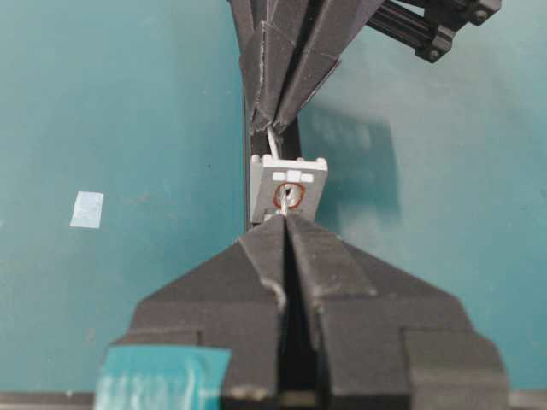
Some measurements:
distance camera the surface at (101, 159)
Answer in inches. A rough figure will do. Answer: Roughly 9 in
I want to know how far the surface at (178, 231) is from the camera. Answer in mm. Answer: Roughly 218 mm
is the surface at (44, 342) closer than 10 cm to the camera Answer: No
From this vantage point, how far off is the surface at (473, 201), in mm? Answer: Roughly 254 mm
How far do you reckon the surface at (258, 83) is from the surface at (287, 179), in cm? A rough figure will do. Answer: Roughly 3 cm
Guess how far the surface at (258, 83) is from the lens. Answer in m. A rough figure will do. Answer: Roughly 0.16 m
